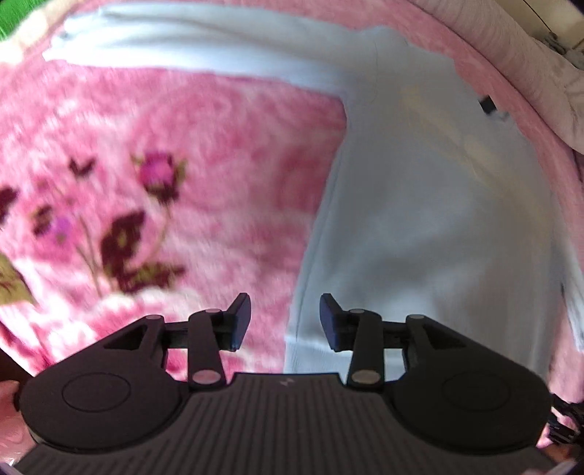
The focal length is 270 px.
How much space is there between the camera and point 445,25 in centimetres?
41.2

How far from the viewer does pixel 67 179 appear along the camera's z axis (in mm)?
165

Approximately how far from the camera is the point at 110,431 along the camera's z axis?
35 mm

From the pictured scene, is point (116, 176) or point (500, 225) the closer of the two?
point (116, 176)

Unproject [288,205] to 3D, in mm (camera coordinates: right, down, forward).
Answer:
(1, -22, 214)

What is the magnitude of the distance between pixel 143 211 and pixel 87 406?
16.2 centimetres

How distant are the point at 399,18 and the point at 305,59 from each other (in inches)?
11.74

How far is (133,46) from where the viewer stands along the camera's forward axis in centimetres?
20.0

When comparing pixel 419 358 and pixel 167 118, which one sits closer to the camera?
pixel 419 358

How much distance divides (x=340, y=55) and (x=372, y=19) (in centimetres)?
16.5

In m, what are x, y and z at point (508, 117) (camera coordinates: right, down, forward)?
(0.468, -0.246, 0.395)

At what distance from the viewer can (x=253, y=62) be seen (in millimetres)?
237

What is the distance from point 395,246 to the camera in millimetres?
231

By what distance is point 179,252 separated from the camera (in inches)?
7.10

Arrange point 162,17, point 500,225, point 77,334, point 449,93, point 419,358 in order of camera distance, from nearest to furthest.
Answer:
1. point 419,358
2. point 77,334
3. point 162,17
4. point 500,225
5. point 449,93

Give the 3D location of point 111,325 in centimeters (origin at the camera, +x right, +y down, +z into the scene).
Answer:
(-12.1, 6.3, 15.2)

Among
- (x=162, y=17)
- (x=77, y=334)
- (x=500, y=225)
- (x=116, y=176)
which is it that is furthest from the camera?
(x=500, y=225)

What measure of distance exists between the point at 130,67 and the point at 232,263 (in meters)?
0.23

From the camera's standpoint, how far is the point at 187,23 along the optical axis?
23.6 centimetres

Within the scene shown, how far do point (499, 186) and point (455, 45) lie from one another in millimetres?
348

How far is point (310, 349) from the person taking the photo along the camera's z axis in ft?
0.62

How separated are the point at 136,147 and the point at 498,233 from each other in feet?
1.39

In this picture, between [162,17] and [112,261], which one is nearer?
[112,261]
